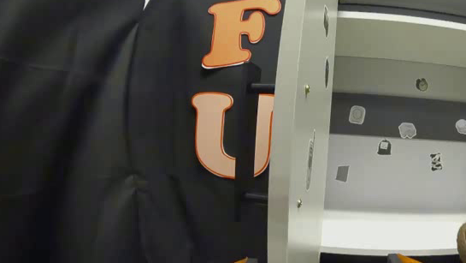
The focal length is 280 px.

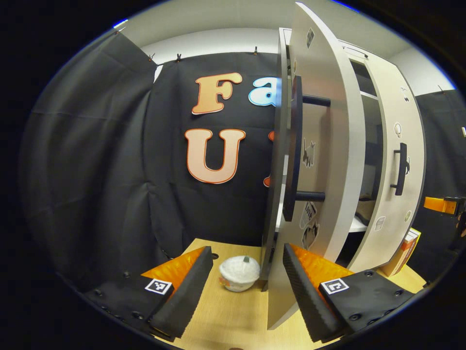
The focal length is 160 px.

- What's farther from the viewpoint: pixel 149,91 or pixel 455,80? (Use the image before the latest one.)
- Between pixel 149,91 and pixel 455,80, the more distant from the lens is pixel 149,91.
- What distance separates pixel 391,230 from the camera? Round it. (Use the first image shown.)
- Pixel 391,230 is at a depth of 45 cm.
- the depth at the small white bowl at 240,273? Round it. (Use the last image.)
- Relative to the camera, the small white bowl at 240,273 sits at a depth of 39 cm.
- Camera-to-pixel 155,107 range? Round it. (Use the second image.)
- Pixel 155,107 has a depth from the camera of 81 cm.
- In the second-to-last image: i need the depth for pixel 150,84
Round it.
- Pixel 150,84 sits 106 cm from the camera.
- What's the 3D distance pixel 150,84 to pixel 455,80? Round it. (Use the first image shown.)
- Pixel 455,80 lies at a distance from pixel 150,84 of about 108 cm.
